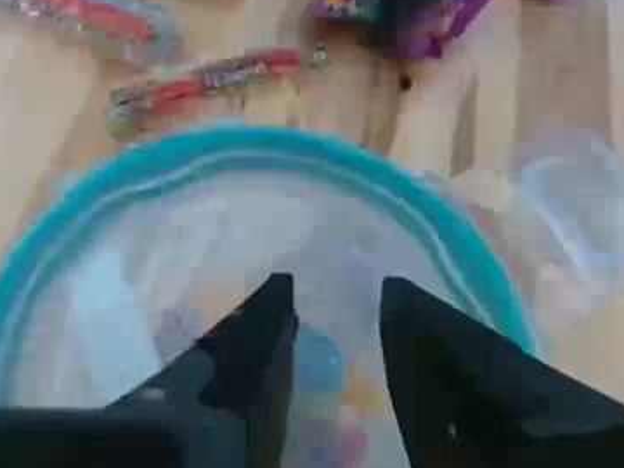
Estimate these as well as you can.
Is point (460,408) farther from the camera than point (442,30)?
[A] Yes
[B] No
B

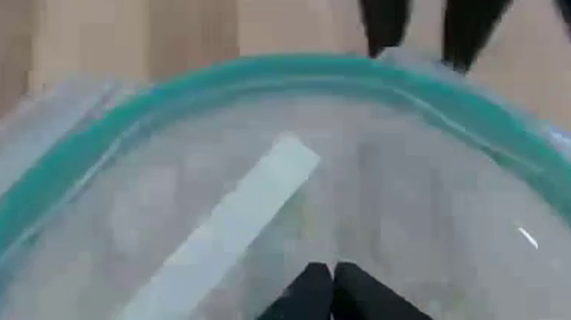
Is point (330,313) farther from the camera than point (243,41)?
[A] No
[B] Yes
A

